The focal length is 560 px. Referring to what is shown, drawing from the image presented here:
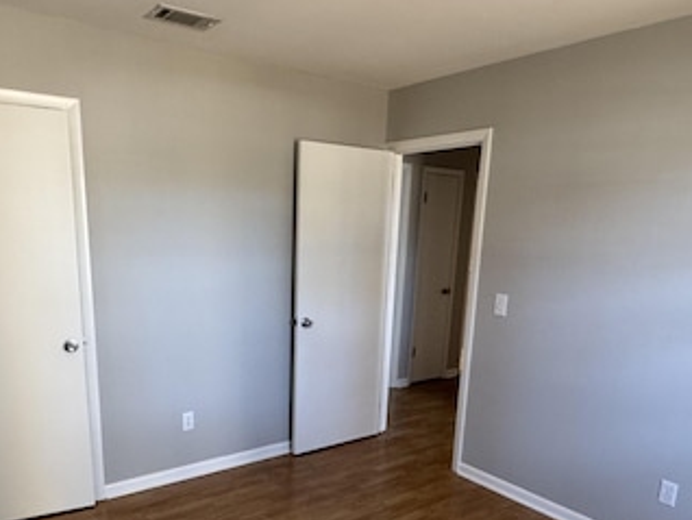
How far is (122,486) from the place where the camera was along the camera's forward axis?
9.44ft

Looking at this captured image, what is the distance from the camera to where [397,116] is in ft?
12.9

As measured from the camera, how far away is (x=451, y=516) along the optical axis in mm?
2857

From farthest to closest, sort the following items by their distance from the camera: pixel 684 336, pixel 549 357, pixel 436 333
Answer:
pixel 436 333, pixel 549 357, pixel 684 336

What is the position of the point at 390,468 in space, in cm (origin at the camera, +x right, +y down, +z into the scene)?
(28, 136, 344)

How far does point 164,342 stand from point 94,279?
1.67 feet

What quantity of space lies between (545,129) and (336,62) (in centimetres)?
117

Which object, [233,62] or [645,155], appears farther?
[233,62]

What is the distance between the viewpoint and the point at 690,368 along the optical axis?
247 centimetres

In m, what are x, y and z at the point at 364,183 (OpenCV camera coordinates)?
(0.10, -0.44, 3.76)

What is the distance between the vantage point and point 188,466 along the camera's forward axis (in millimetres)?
3133

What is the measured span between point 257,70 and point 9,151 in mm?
1408

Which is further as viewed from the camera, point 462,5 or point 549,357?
point 549,357

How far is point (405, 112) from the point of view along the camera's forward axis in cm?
387

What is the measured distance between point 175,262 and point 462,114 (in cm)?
184

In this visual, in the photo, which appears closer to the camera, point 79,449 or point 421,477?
point 79,449

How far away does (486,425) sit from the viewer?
3.25 meters

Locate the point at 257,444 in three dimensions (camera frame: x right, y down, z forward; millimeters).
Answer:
(-580, 1218, 3458)

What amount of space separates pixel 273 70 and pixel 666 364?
2544mm

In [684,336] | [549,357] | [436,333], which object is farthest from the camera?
[436,333]

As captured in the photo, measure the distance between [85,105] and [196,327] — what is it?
4.05ft

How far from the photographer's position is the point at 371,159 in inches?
149

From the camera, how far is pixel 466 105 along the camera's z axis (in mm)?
3465
